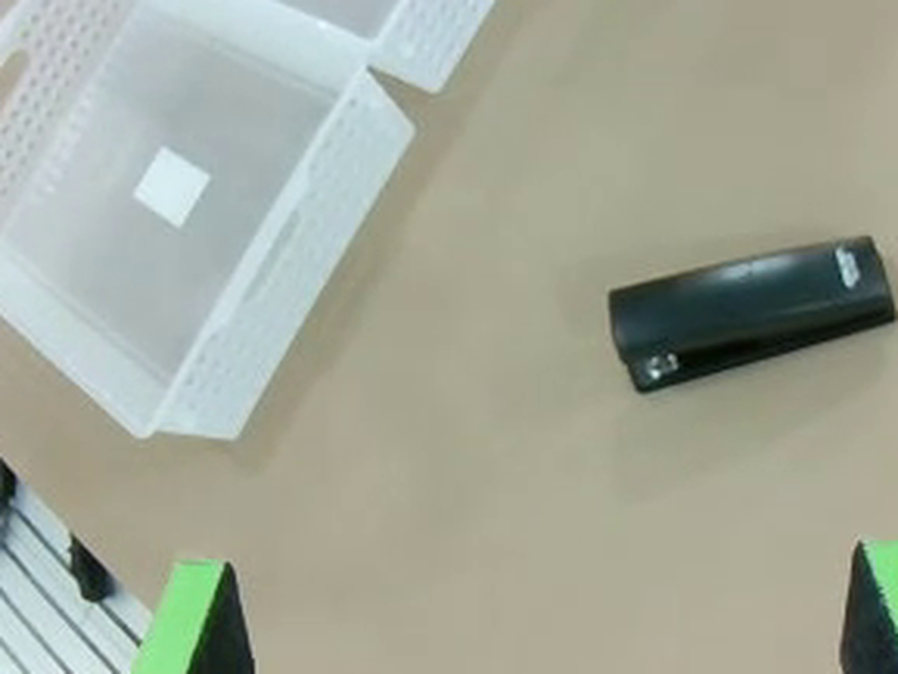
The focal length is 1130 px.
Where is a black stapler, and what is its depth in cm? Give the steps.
Position in the image: (703, 321)
Edge pixels: (618, 344), (882, 275)
Apparent size = √((882 - 618)² + (344 - 275)²) = 273 px
Physical size ≈ 11.2 cm
Depth = focal length × physical size / apparent size = 1130 × 11.2 / 273 = 46.4 cm
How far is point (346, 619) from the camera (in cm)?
51.9
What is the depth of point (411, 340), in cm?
55.4
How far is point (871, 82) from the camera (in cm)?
50.3
